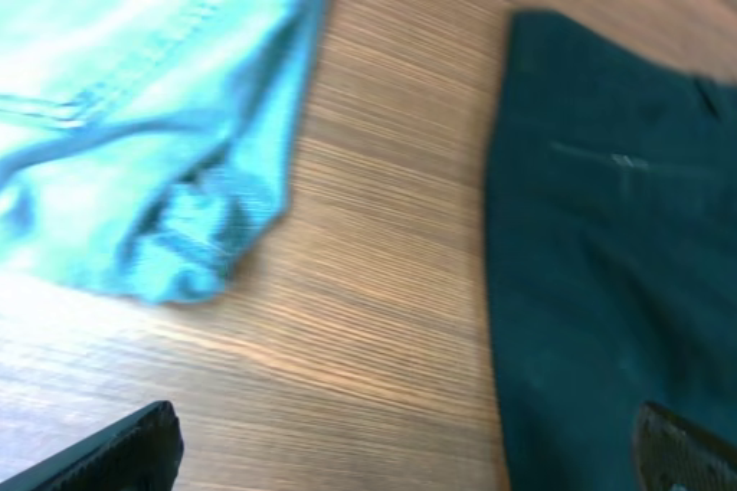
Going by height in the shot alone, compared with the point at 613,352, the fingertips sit lower.
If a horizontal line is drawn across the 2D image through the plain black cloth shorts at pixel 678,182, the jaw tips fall below it.
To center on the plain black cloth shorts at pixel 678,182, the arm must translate right.
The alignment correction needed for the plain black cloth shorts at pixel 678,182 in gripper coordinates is 20.2 centimetres right and 2.8 centimetres down.
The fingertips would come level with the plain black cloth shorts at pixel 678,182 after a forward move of 26.8 centimetres.
